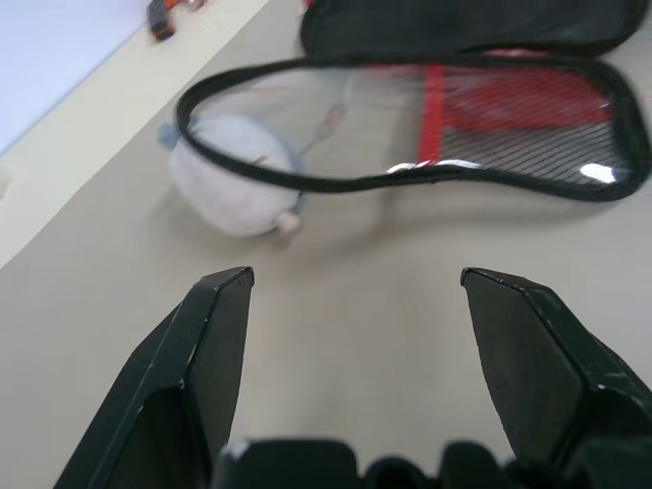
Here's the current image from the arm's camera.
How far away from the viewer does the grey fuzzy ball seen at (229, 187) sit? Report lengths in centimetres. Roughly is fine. 19 centimetres
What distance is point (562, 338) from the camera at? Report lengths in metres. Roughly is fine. 0.06 metres
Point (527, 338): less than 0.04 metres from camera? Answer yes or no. No
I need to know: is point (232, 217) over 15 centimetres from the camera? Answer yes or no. Yes
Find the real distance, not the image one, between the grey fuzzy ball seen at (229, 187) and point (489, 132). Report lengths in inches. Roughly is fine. 5 inches
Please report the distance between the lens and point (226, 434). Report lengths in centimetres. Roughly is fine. 7 centimetres
